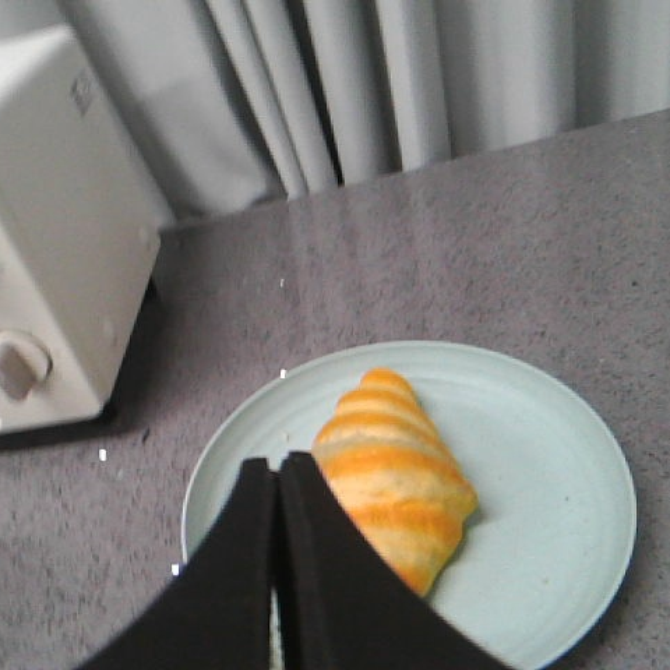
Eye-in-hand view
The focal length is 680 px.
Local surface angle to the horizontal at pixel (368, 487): 32°
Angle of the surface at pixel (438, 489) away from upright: 34°
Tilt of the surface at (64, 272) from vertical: 0°
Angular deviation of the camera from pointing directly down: 54°
